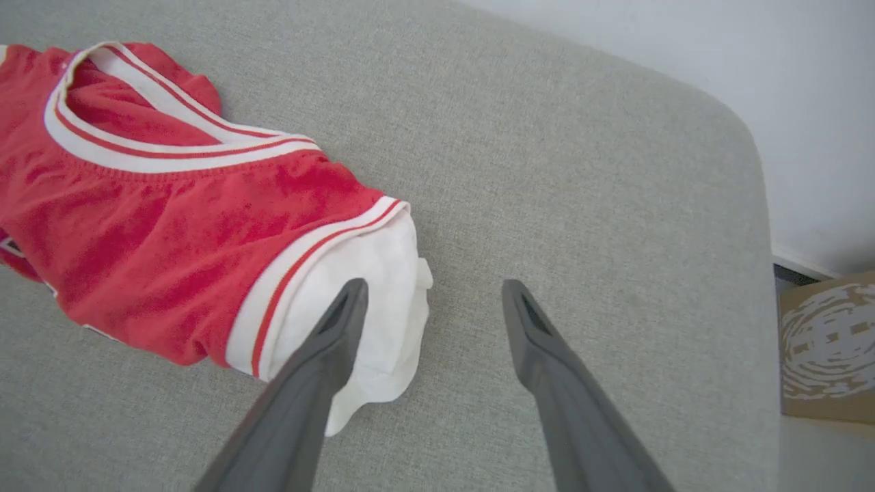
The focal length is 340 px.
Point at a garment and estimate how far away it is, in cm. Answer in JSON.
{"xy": [193, 227], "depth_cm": 15.8}
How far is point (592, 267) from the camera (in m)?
0.229
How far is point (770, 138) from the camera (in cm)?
42.4
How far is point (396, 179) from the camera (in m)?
0.230
